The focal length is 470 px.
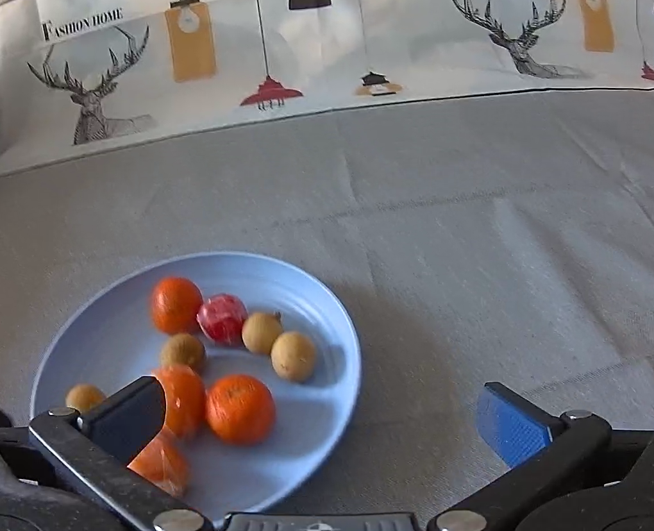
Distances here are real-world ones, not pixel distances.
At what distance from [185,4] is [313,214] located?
0.40 meters

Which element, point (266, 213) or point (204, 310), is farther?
point (266, 213)

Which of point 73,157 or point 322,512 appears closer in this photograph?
point 322,512

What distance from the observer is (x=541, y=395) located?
252 millimetres

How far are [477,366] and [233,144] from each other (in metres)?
0.37

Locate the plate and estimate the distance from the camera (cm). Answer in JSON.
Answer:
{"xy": [326, 347], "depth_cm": 28.4}

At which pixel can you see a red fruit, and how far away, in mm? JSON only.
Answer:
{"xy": [222, 319], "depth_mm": 286}

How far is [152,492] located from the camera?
0.211 ft

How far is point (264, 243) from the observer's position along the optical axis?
15.13 inches

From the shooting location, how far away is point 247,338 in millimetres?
283

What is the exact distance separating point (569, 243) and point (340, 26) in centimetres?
43.5

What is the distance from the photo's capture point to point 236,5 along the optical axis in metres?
0.58

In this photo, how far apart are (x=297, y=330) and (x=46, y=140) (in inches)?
20.85

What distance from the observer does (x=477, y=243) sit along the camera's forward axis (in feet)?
1.18

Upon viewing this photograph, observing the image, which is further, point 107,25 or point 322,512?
point 107,25

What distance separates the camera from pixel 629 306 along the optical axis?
0.29 metres

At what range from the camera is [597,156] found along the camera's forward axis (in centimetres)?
44.2

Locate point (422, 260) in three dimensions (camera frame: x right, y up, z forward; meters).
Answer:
(0.071, 0.004, 0.351)

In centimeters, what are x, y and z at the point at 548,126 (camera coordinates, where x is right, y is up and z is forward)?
(25.4, 16.0, 49.6)
